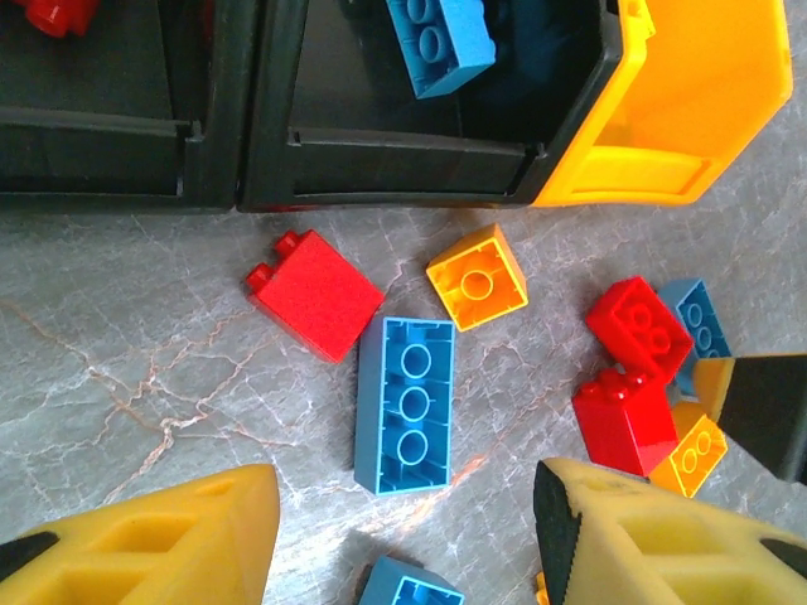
Q1. how far from the red brick @ [317, 294] are the gripper tips right now
Answer in cm. Roughly is fine. Format: JSON
A1. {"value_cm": 9}

Q2. What's the depth of the upturned blue brick @ [406, 401] in this frame (cm)? Roughly is fine. Format: JSON
A2. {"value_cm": 19}

